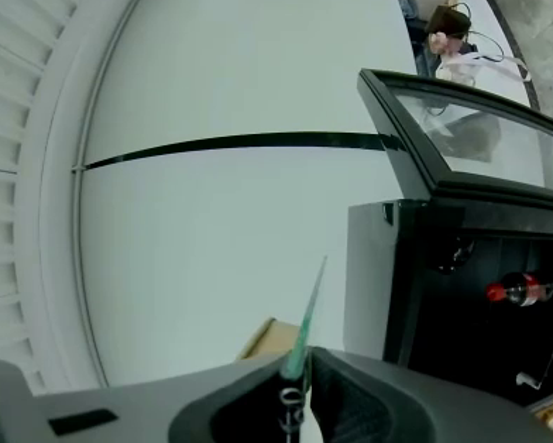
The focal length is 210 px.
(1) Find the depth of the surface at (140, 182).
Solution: The camera is 106.1 cm from the surface at (140, 182).
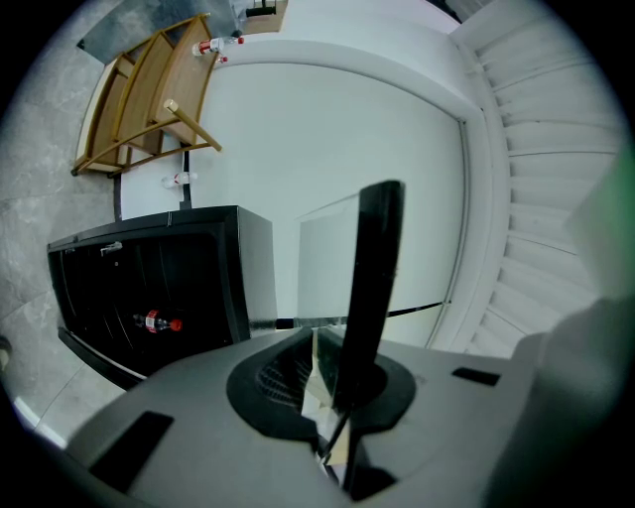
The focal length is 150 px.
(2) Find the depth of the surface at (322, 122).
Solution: The camera is 69.5 cm from the surface at (322, 122).
